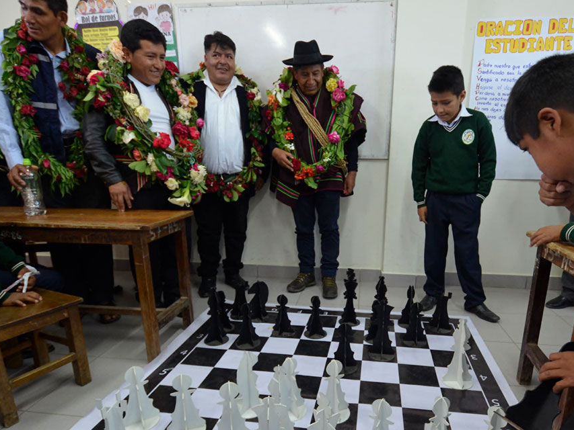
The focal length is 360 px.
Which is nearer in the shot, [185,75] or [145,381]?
[145,381]

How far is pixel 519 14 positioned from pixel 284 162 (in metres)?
1.89

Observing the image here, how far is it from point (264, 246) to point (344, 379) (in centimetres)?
155

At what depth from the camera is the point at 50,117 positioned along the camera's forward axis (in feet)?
7.03

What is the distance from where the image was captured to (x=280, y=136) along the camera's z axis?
2467 mm

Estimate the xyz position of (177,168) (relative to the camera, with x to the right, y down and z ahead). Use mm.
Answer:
(-650, -278, 2219)

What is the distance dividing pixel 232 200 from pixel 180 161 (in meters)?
0.48

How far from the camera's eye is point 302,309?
230cm

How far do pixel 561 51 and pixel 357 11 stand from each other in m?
1.43

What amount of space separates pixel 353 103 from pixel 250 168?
852 mm

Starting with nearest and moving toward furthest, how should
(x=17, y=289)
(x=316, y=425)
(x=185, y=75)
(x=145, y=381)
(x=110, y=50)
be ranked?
(x=316, y=425) < (x=145, y=381) < (x=17, y=289) < (x=110, y=50) < (x=185, y=75)

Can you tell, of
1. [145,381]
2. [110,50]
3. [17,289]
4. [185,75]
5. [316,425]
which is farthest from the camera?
[185,75]

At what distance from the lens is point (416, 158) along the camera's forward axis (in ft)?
7.35

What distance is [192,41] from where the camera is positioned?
2.75 meters

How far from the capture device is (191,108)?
2372mm

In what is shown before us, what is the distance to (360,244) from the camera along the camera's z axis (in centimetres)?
282

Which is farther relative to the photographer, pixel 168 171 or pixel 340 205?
pixel 340 205

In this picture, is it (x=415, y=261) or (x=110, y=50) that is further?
(x=415, y=261)

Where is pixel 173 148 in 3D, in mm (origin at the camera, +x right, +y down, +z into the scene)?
(-676, -401, 2227)

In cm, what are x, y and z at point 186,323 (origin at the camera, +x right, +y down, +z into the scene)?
(-57, 63, 213)

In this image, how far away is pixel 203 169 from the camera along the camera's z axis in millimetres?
2316

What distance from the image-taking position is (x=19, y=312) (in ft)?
4.98

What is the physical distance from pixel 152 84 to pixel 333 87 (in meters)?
1.13
